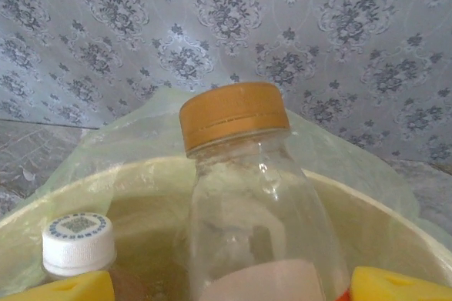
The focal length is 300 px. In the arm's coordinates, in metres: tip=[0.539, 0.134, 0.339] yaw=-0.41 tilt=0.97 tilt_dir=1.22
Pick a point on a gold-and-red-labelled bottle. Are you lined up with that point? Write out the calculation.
Gold-and-red-labelled bottle: at (270, 279)
Going straight down, the gripper lands at: (231, 283)
Error right in the image ≈ 0.011 m
Error up in the image ≈ -0.001 m
Image right, in the arm's axes = (cos(yaw), sin(yaw)) = (cos(-0.41), sin(-0.41)) = (0.917, -0.399)
Image up, in the arm's axes = (-sin(yaw), cos(yaw)) = (0.399, 0.917)
Move = error right * image right + error up * image up = 0.011 * (0.917, -0.399) + (-0.001) * (0.399, 0.917) = (0.010, -0.005) m
Goal = tip + move = (0.539, 0.134) + (0.010, -0.005) = (0.549, 0.129) m
Distance to move = sqrt(0.010^2 + (-0.005)^2) = 0.011 m
Lined up (within 0.02 m)? 0.011 < 0.02, so yes
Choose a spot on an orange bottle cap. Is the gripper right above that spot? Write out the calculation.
Orange bottle cap: at (238, 108)
Going straight down, the gripper lands at: (231, 283)
Error right in the image ≈ 0.005 m
Error up in the image ≈ 0.046 m
Image right, in the arm's axes = (cos(yaw), sin(yaw)) = (cos(-0.41), sin(-0.41)) = (0.917, -0.399)
Image up, in the arm's axes = (-sin(yaw), cos(yaw)) = (0.399, 0.917)
Move = error right * image right + error up * image up = 0.005 * (0.917, -0.399) + 0.046 * (0.399, 0.917) = (0.023, 0.040) m
Goal = tip + move = (0.539, 0.134) + (0.023, 0.040) = (0.562, 0.174) m
Distance to move = sqrt(0.023^2 + 0.040^2) = 0.046 m
Lined up (within 0.02 m)? 0.046 >= 0.02, so no
